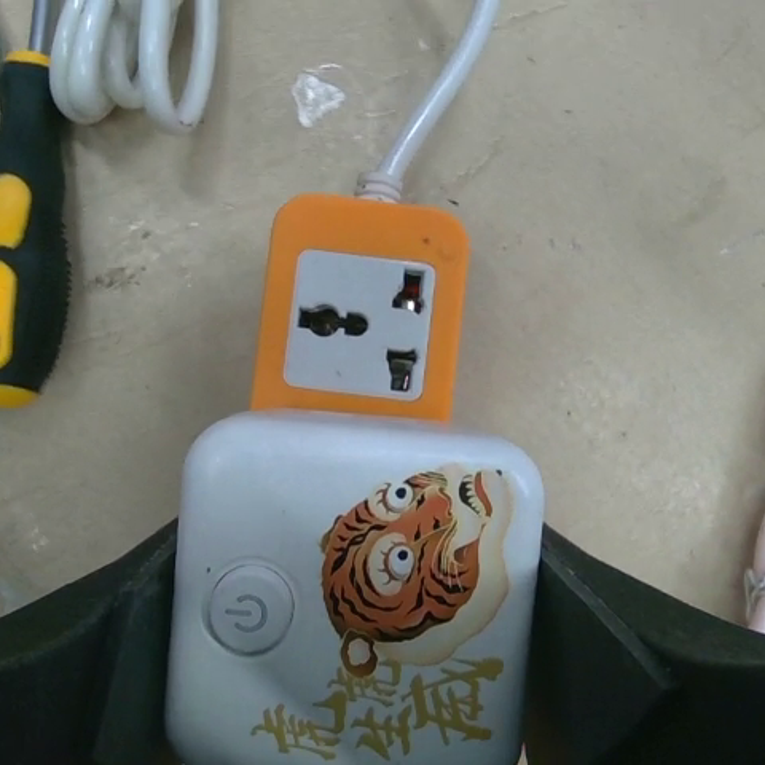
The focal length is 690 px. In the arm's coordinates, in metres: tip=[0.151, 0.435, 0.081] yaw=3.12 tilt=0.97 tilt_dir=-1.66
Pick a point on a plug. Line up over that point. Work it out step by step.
Plug: pixel (367, 262)
Spot straight below the gripper: (354, 514)
Error right in the image ≈ 0.000 m
Error up in the image ≈ 0.050 m
Image right, in the arm's axes = (cos(yaw), sin(yaw)) = (cos(3.12), sin(3.12)) = (-1.000, 0.022)
Image up, in the arm's axes = (-sin(yaw), cos(yaw)) = (-0.022, -1.000)
Move = error right × image right + error up × image up = 0.000 × (-1.000, 0.022) + 0.050 × (-0.022, -1.000) = (-0.001, -0.050) m
New position = tip + move = (0.151, 0.435) + (-0.001, -0.050) = (0.150, 0.385) m
Distance to move = √((-0.001)² + (-0.050)²) = 0.050 m
Lined up to begin with (within 0.02 m)? 0.050 ≥ 0.02, so no
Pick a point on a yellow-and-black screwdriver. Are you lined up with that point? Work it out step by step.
Yellow-and-black screwdriver: pixel (5, 306)
Spot straight below the gripper: (354, 514)
Error right in the image ≈ -0.089 m
Error up in the image ≈ 0.053 m
Image right, in the arm's axes = (cos(yaw), sin(yaw)) = (cos(3.12), sin(3.12)) = (-1.000, 0.022)
Image up, in the arm's axes = (-sin(yaw), cos(yaw)) = (-0.022, -1.000)
Move = error right × image right + error up × image up = -0.089 × (-1.000, 0.022) + 0.053 × (-0.022, -1.000) = (0.088, -0.055) m
New position = tip + move = (0.151, 0.435) + (0.088, -0.055) = (0.239, 0.380) m
Distance to move = √(0.088² + (-0.055)²) = 0.104 m
Lined up (within 0.02 m)? 0.104 ≥ 0.02, so no
